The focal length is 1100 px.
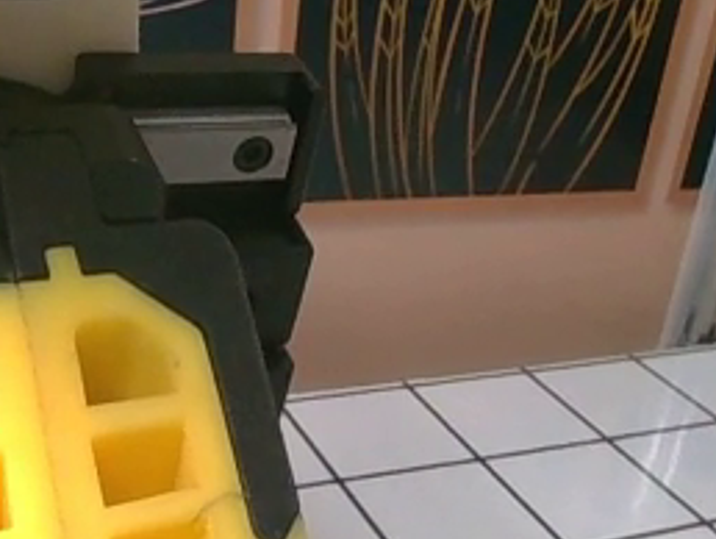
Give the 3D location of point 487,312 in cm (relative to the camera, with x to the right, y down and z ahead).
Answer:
(10.2, 3.6, 88.8)

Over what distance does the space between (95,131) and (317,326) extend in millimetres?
695

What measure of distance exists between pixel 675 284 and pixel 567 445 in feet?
0.97

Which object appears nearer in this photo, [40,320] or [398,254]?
[40,320]

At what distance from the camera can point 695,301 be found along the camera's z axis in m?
0.97

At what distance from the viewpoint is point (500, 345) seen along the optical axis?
2.962 ft

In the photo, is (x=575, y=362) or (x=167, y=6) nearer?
(x=167, y=6)

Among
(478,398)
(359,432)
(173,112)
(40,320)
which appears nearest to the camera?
(40,320)

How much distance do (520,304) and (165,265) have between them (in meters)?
0.79

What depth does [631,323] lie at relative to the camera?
965 millimetres

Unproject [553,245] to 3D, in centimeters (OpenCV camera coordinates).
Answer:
(15.5, -1.6, 89.8)

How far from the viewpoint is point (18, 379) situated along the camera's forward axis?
108 mm

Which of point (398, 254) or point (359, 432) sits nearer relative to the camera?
point (359, 432)

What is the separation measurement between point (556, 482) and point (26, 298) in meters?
0.61

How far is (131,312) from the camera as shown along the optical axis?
0.12 metres

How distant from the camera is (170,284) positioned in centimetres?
12.1

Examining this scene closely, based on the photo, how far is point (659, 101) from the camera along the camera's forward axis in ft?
2.92

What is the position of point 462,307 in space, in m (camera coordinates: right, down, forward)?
(0.081, 0.031, 0.874)

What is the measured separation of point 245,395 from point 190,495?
0.043ft

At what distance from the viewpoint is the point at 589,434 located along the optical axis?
752 mm

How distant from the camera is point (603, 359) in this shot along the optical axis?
0.86m

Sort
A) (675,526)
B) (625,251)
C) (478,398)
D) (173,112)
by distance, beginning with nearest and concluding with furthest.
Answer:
1. (173,112)
2. (675,526)
3. (478,398)
4. (625,251)

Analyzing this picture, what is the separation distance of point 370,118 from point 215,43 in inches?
4.99
